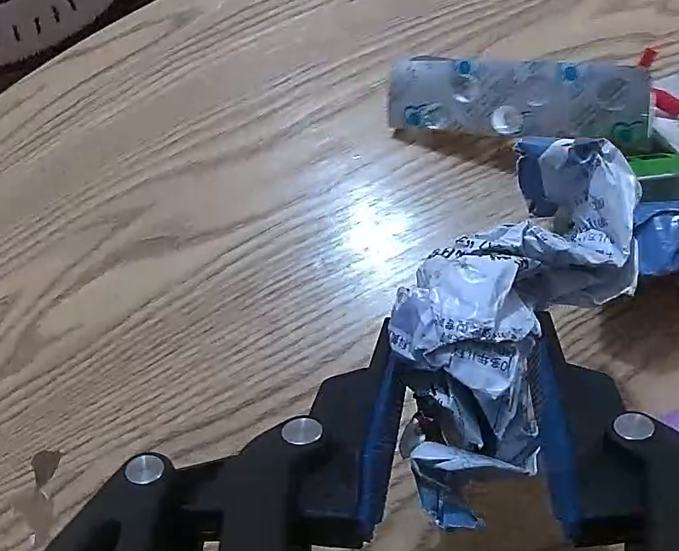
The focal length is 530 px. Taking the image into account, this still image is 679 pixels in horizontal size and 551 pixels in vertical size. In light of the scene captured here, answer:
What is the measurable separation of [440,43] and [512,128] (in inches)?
3.34

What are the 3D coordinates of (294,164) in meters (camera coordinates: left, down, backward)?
(0.021, -0.048, -0.228)

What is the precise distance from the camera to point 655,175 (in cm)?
14.9

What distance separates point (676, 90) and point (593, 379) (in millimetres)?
176

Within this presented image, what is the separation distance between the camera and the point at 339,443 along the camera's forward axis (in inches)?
3.39

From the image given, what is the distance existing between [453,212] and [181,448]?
5.44 inches

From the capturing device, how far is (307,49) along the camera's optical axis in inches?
10.39

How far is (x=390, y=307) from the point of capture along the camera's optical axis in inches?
7.43

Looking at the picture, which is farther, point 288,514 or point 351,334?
point 351,334

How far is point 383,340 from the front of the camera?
0.361 ft

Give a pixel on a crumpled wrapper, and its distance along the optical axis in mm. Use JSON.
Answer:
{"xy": [472, 374], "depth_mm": 96}

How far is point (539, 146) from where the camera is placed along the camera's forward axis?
0.122 meters

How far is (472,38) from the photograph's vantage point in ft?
0.803

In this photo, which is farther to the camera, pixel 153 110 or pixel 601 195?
pixel 153 110

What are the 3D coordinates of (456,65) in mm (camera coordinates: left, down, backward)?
(-46, -85, -197)

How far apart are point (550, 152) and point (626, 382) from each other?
0.294 feet

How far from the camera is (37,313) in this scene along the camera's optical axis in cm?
22.2

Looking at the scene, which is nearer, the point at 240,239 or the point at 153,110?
the point at 240,239
